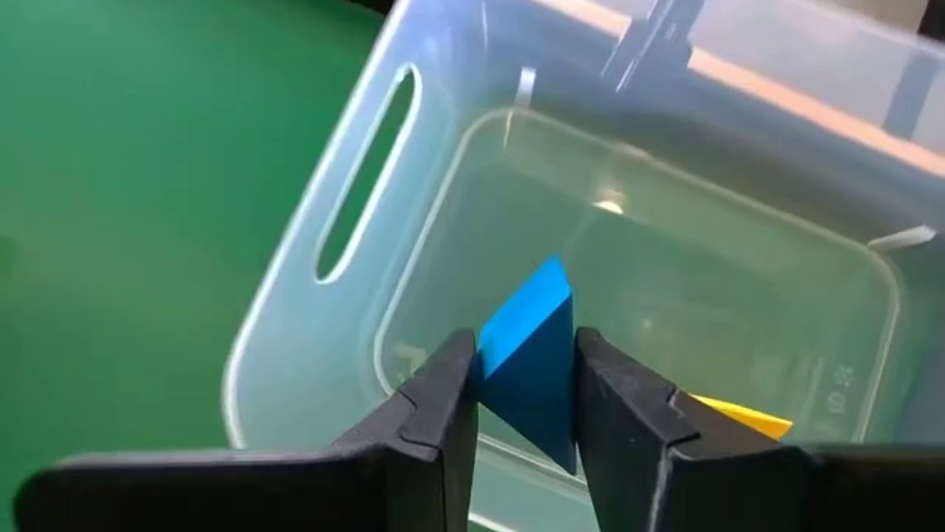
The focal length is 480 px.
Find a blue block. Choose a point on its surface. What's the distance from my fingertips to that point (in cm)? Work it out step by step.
Where the fingertips would meet: pixel (528, 347), depth ≈ 10.9 cm
Blue block: pixel (526, 339), depth ≈ 9.0 cm
Ahead = object depth - fingertip depth = 9.0 - 10.9 = -1.9 cm
Right of the fingertips ≈ -0.2 cm
Down from the fingertips ≈ -0.5 cm
Total distance = sqrt(ahead^2 + right^2 + down^2) = sqrt((-1.9)^2 + (-0.2)^2 + (-0.5)^2) = 2.0 cm
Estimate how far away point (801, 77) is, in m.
0.182
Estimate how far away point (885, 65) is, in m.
0.184
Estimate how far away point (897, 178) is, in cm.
18.1
